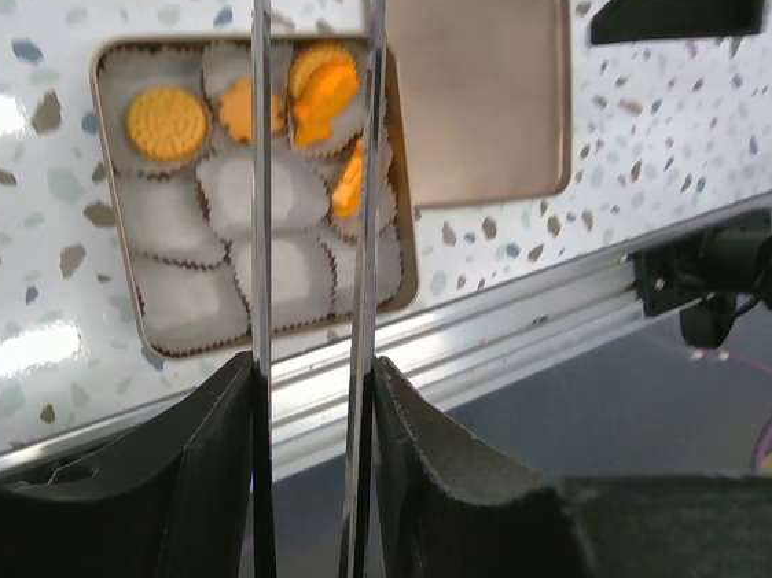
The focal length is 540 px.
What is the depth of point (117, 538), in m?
0.051
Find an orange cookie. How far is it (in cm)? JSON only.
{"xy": [166, 122], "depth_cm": 32.8}
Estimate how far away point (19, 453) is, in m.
0.333
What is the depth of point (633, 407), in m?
0.541
